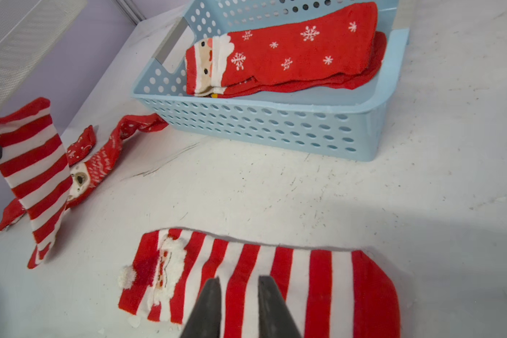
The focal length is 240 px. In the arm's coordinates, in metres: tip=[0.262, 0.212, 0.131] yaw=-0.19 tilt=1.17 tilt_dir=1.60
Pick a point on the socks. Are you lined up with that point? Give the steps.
Socks: pixel (327, 289)
Where the gripper would land if it went straight down: (307, 318)
Gap right in the image ≈ 0.017 m
Gap up in the image ≈ 0.016 m
Image right, in the arm's axes = (cos(yaw), sin(yaw)) = (cos(-0.19), sin(-0.19)) = (0.982, -0.189)
Image up, in the arm's axes = (-sin(yaw), cos(yaw)) = (0.189, 0.982)
Move = gap right * image right + gap up * image up = 0.017 * (0.982, -0.189) + 0.016 * (0.189, 0.982) = (0.020, 0.012) m
New position = tip + move = (0.262, 0.212) + (0.020, 0.012) = (0.282, 0.224) m
Length of the move = sqrt(0.020^2 + 0.012^2) = 0.023 m
Lined up (within 0.02 m)? 0.023 >= 0.02, so no
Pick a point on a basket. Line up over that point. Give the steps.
Basket: pixel (250, 122)
Where the gripper would land if it went straight down: (307, 318)
Gap right in the image ≈ -0.019 m
Gap up in the image ≈ 0.146 m
Image right, in the arm's axes = (cos(yaw), sin(yaw)) = (cos(-0.19), sin(-0.19)) = (0.982, -0.189)
Image up, in the arm's axes = (-sin(yaw), cos(yaw)) = (0.189, 0.982)
Move = gap right * image right + gap up * image up = -0.019 * (0.982, -0.189) + 0.146 * (0.189, 0.982) = (0.009, 0.147) m
New position = tip + move = (0.262, 0.212) + (0.009, 0.147) = (0.271, 0.359) m
Length of the move = sqrt(0.009^2 + 0.147^2) = 0.147 m
Already lined up (within 0.02 m)? 0.147 >= 0.02, so no
